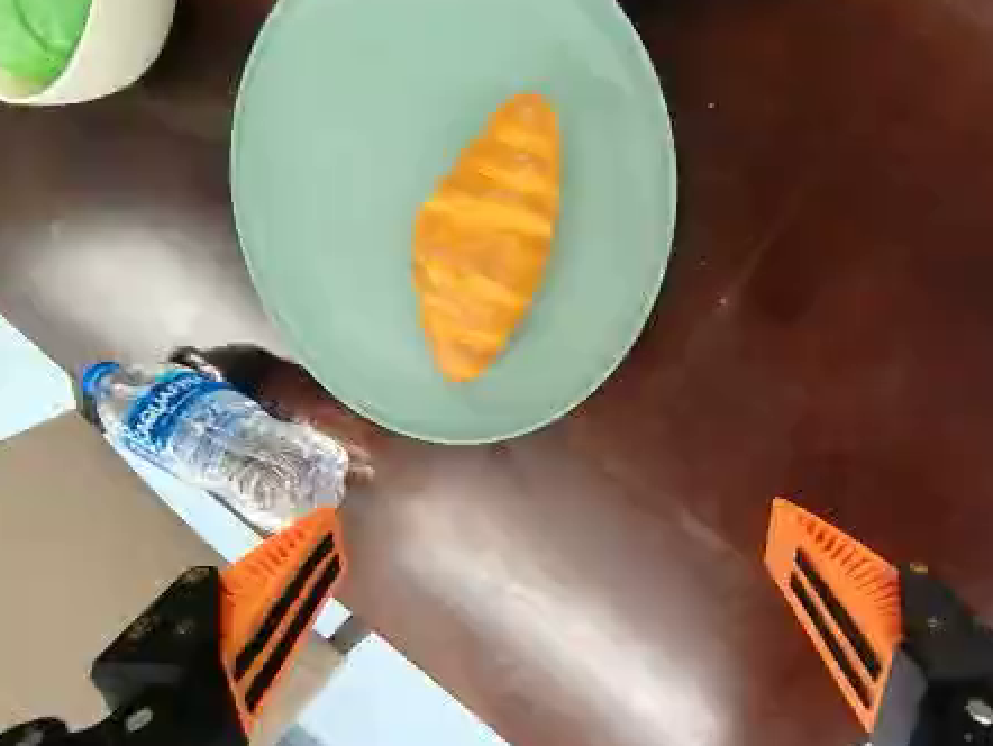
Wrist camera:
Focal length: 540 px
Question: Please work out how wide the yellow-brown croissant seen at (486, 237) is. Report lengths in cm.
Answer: 6.6 cm

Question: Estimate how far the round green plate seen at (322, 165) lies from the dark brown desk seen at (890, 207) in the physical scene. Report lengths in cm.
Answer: 28.7 cm

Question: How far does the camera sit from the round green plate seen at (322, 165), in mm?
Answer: 301 mm

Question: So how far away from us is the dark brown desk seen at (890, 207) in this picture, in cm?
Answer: 22.7 cm

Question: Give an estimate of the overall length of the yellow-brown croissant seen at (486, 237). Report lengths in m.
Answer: 0.138 m

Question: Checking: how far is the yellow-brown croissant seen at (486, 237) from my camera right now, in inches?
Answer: 9.5 in

